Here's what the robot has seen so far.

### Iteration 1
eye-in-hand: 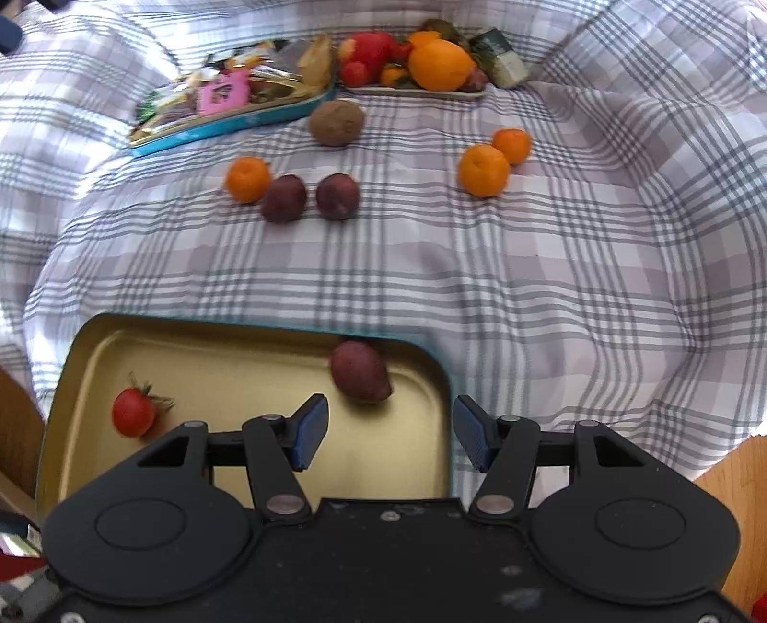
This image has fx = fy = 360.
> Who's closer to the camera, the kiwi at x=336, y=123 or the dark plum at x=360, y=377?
the dark plum

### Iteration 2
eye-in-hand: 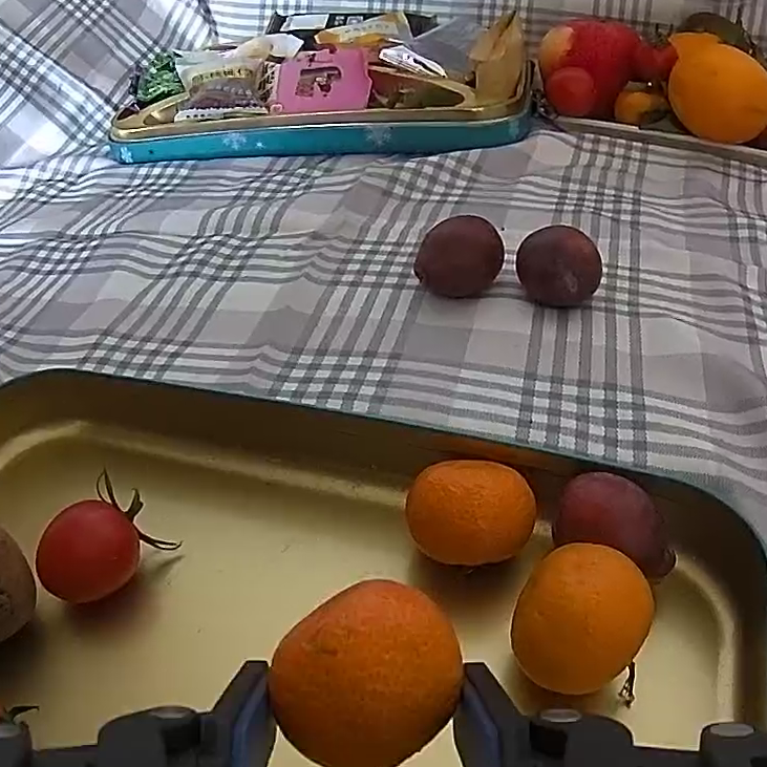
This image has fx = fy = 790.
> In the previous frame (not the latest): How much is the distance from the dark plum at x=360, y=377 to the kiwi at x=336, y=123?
about 241 mm
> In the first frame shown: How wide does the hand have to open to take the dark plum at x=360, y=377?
about 35 mm
